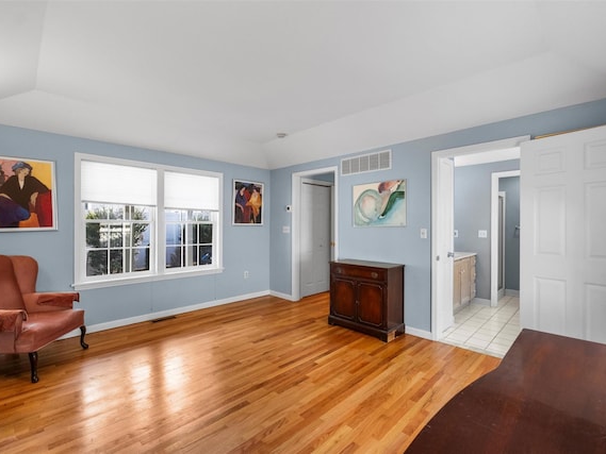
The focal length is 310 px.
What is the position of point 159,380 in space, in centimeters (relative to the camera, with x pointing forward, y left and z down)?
(261, 121, 129)

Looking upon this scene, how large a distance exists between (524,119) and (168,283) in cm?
467

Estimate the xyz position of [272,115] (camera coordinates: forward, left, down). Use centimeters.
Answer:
(359, 36, -131)

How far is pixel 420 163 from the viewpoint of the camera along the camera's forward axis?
3.57 meters

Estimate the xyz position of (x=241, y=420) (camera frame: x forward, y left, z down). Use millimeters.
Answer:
(2067, 413, 1304)

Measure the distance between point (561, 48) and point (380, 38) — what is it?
126 cm

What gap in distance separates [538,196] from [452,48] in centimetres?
146

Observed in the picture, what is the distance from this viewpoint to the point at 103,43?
2102 mm

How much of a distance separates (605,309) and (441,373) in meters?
1.32

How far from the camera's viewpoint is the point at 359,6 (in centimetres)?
172

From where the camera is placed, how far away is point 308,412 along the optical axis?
7.02 feet

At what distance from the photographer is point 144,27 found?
6.31 feet

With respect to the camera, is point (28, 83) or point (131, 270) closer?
point (28, 83)

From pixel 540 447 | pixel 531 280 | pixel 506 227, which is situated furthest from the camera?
pixel 506 227

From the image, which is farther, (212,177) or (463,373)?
(212,177)

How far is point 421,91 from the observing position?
289 centimetres

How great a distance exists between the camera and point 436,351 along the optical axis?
313 cm

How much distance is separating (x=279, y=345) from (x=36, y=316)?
93.7 inches

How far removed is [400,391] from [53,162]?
14.0 feet

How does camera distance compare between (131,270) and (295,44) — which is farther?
(131,270)

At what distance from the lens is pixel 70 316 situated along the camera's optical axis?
3057 millimetres

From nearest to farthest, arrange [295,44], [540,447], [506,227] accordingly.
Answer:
[540,447] < [295,44] < [506,227]

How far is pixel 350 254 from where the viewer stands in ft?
14.2
